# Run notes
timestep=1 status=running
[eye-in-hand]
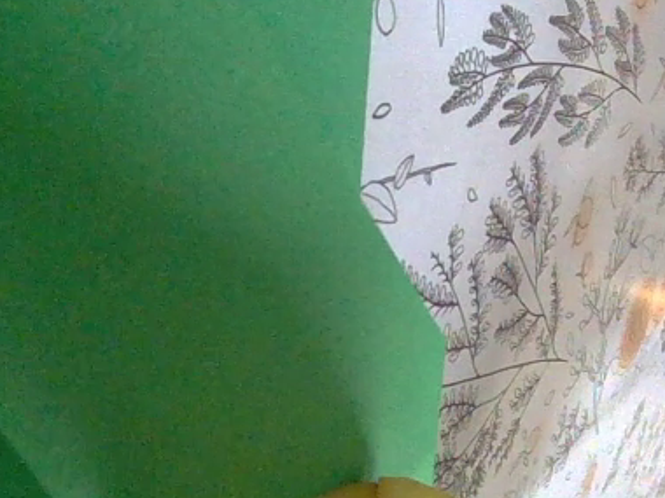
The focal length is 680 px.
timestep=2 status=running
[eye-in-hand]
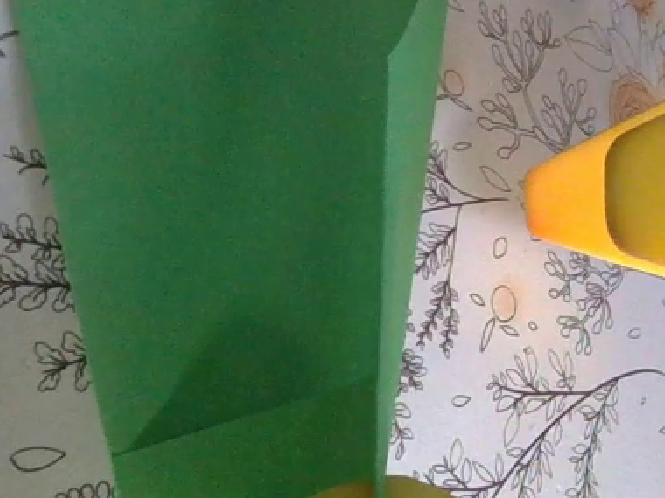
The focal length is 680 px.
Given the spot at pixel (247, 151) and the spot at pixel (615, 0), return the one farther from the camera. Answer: the spot at pixel (615, 0)
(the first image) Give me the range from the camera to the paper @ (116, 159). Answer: 6 cm
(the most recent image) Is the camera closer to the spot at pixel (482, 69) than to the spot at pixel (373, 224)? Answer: no
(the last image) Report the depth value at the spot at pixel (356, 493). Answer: 8 cm
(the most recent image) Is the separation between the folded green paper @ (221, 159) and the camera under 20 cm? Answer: yes
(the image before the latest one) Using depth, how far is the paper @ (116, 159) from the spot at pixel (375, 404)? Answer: 5 cm
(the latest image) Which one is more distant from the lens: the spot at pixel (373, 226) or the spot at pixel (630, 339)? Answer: the spot at pixel (630, 339)
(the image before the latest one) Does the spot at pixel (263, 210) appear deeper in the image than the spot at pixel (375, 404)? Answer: no
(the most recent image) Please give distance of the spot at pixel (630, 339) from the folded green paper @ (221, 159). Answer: 14 cm
